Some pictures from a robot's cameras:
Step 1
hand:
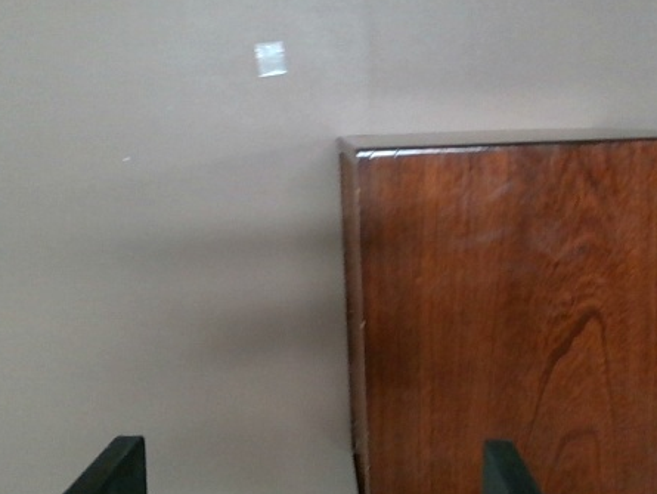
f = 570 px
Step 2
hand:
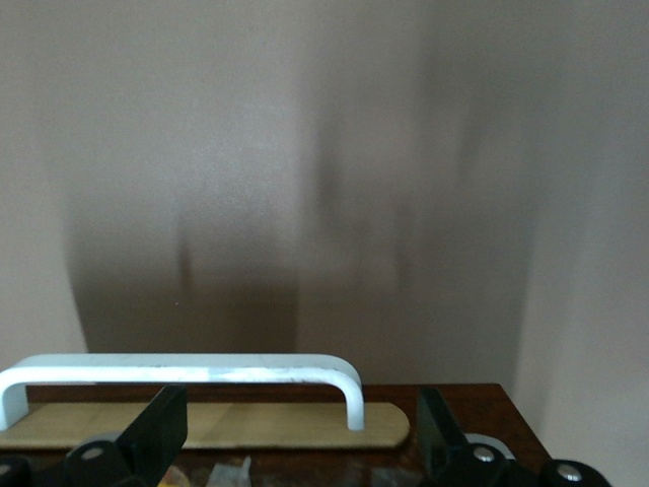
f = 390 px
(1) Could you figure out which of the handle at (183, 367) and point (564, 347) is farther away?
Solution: Farther: point (564, 347)
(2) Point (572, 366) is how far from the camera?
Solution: The depth is 32.5 cm.
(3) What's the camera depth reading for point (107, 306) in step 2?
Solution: Around 31.9 cm.
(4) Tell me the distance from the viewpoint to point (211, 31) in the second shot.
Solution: Maybe 25.7 cm.
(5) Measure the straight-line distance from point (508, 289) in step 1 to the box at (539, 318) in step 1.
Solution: 3.1 cm or so.
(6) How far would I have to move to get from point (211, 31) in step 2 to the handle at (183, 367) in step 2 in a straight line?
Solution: Roughly 21.4 cm in a straight line.
